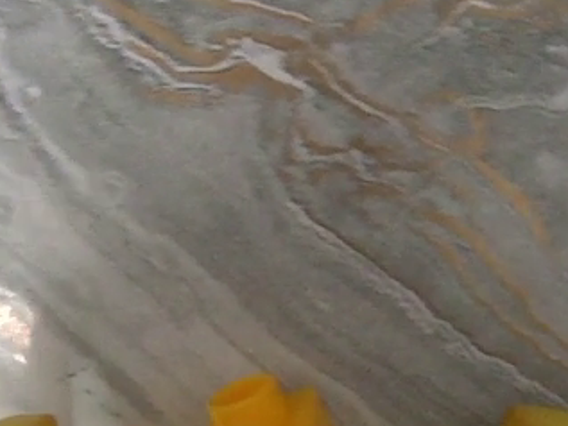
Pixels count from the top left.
Q: Say the depth of the point at (x=301, y=217). Tell me briefly.
A: Measured from the camera, the point at (x=301, y=217) is 9.4 cm away.
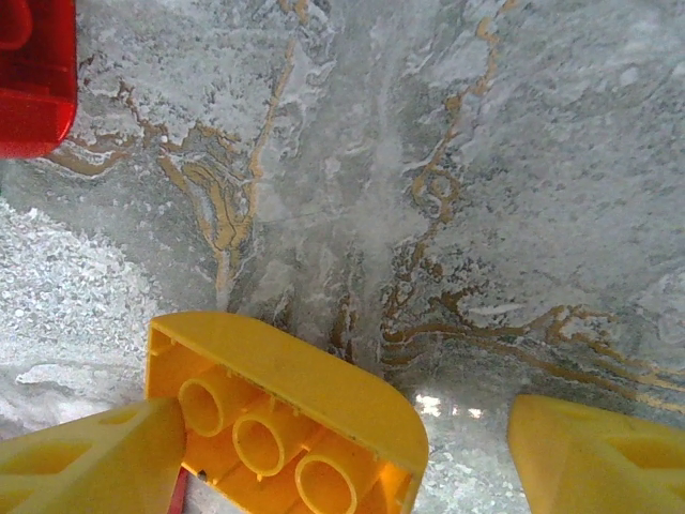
Q: Say the depth of the point at (x=652, y=62). Tell me briefly.
A: Measured from the camera, the point at (x=652, y=62) is 7.2 cm away.
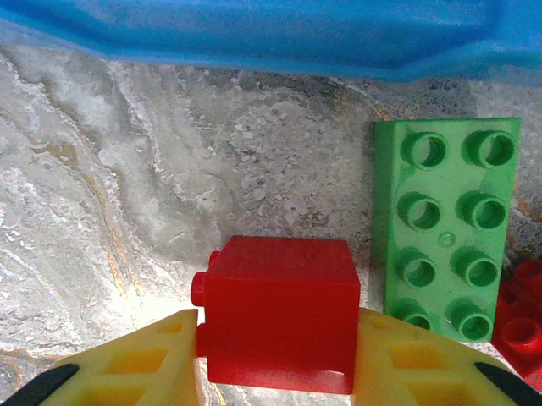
Q: Say the depth of the point at (x=47, y=215). Tell me briefly.
A: Measured from the camera, the point at (x=47, y=215) is 11.3 cm away.
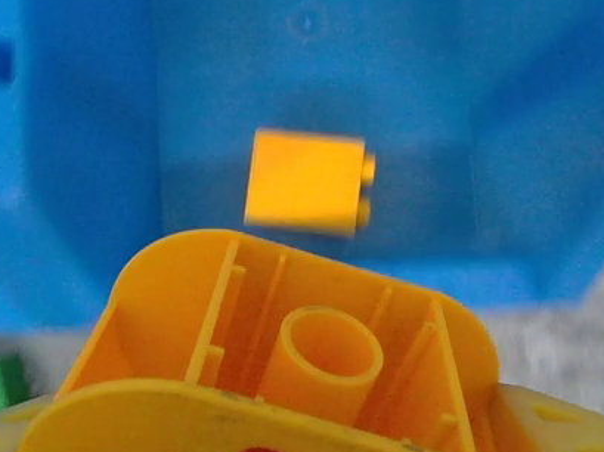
Q: Say the depth of the point at (x=313, y=198). Tell me briefly.
A: Measured from the camera, the point at (x=313, y=198) is 19.7 cm away.
